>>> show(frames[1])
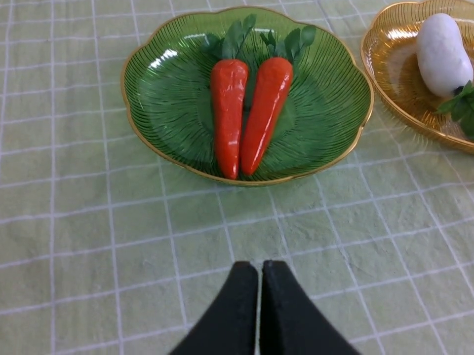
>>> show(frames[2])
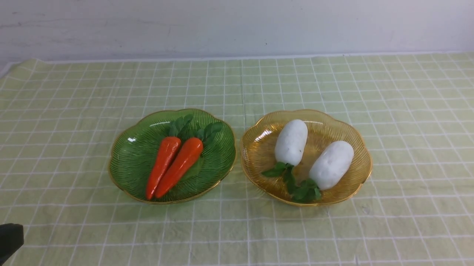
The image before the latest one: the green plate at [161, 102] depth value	46 centimetres
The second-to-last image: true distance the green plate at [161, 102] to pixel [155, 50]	6 centimetres
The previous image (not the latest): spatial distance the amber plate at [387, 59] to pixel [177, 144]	27 centimetres
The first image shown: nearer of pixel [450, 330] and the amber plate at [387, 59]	Pixel [450, 330]
